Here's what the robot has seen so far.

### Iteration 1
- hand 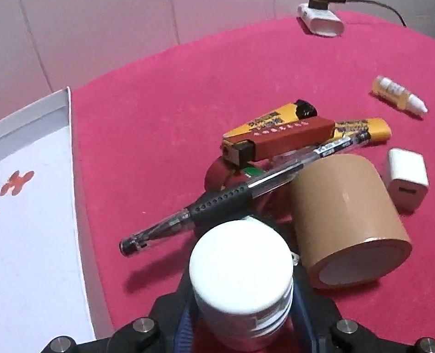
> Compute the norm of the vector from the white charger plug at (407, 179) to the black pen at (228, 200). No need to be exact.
105 mm.
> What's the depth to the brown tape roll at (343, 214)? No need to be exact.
102 mm.
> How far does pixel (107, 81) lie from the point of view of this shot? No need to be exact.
334 mm.

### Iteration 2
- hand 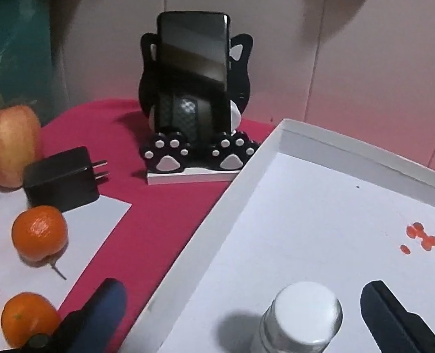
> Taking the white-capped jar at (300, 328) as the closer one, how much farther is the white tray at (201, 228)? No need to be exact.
69 mm.

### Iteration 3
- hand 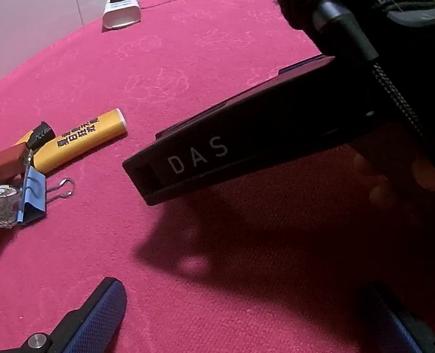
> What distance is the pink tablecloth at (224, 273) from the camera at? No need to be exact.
115 mm.
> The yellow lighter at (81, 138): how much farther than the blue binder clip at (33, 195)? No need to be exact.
28 mm.

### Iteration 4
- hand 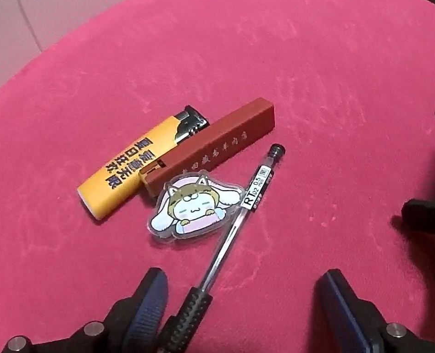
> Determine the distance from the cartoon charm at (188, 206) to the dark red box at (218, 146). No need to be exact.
35 mm.
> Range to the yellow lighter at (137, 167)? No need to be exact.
138 mm.
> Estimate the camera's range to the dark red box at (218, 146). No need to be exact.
140 mm.
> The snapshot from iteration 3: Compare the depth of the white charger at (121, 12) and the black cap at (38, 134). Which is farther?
The white charger.
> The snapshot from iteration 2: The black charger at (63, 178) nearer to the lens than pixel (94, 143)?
Yes.
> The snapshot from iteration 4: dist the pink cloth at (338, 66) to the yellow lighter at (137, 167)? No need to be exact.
162 mm.
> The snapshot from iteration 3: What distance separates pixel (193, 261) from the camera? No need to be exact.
120 mm.
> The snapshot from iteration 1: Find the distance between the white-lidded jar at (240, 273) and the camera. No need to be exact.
78 mm.
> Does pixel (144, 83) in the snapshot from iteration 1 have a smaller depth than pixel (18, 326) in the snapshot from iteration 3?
No.
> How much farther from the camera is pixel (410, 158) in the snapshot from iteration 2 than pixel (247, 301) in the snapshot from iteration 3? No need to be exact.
220 mm.
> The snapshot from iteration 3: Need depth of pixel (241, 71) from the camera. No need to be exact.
227 mm.
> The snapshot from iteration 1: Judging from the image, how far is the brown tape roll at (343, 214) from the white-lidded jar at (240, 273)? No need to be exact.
50 mm.
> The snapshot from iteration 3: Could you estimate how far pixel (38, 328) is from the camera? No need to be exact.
100 mm.
